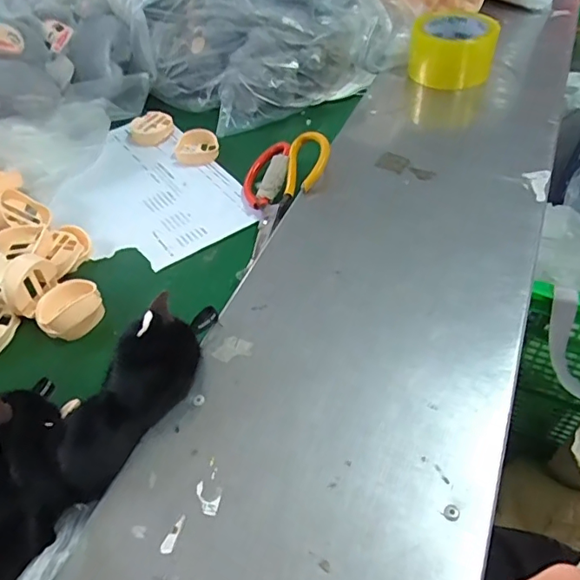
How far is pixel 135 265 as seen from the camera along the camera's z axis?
1.731 feet

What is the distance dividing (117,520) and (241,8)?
618 millimetres

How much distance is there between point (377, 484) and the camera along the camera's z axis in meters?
0.34

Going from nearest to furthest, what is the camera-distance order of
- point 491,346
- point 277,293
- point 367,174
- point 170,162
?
point 491,346
point 277,293
point 367,174
point 170,162

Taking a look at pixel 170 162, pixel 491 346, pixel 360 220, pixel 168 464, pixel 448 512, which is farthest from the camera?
pixel 170 162

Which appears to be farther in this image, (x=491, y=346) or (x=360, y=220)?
(x=360, y=220)

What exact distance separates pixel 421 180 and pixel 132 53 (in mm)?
441

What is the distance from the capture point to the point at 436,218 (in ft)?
1.63

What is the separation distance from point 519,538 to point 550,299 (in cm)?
32.5

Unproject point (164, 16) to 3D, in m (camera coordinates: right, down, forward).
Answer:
(-0.174, -0.378, 0.710)

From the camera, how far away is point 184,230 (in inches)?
21.97

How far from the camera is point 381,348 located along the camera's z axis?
0.41 metres

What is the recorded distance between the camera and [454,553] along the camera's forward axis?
1.004ft

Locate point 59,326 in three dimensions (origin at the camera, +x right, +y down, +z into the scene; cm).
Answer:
(-20.3, 3.2, 45.1)

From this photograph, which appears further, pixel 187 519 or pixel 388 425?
pixel 388 425

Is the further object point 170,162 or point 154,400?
point 170,162

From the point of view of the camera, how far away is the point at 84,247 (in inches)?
21.22

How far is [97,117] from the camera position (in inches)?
26.19

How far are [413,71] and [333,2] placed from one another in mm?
139

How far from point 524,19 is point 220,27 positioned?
0.49 metres

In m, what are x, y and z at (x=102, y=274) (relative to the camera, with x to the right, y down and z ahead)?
(-0.191, -0.015, 0.520)

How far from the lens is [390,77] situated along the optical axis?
2.329 feet

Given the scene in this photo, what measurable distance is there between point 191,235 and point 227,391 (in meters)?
0.22
